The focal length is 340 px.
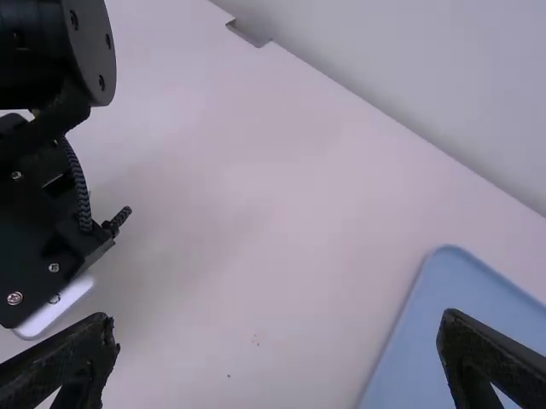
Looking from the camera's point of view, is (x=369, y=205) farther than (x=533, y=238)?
No

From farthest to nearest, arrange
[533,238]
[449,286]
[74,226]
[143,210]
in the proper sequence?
[533,238] > [449,286] > [143,210] > [74,226]

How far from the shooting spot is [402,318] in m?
0.308

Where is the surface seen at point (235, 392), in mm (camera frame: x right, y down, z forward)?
(-30, 140, 253)

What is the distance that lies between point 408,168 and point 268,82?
0.692 ft

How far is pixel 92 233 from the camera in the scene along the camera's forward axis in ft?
0.544

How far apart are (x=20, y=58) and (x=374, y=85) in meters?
0.436

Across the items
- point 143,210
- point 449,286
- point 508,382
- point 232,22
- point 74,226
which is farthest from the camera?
point 232,22

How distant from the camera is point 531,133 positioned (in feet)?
1.294

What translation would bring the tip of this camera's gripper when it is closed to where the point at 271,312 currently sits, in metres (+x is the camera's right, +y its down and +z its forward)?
(-0.003, 0.055, 0.194)

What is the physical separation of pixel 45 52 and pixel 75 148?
24.0cm

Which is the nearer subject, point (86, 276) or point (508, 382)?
point (508, 382)

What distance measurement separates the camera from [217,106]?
397 millimetres

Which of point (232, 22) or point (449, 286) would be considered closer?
point (449, 286)

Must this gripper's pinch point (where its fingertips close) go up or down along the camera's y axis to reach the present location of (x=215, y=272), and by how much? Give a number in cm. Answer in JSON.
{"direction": "down", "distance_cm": 2.2}

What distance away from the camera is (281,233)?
33.0cm

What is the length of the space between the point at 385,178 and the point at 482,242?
13.2 cm

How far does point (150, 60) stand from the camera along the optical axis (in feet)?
1.348

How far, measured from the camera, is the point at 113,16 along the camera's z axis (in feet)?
1.436

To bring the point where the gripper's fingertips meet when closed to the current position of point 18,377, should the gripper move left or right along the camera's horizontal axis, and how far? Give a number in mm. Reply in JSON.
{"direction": "left", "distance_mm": 48}

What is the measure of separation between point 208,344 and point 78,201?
0.156 m

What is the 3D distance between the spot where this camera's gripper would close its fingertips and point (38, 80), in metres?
0.124

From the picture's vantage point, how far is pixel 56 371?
72mm

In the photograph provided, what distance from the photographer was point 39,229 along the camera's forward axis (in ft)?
0.523

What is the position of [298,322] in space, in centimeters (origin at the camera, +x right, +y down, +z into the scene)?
(2.1, 9.9, 29.0)

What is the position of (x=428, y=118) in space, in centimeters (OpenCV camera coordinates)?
(21.1, -12.2, 45.3)

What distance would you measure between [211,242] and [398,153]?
26.6 cm
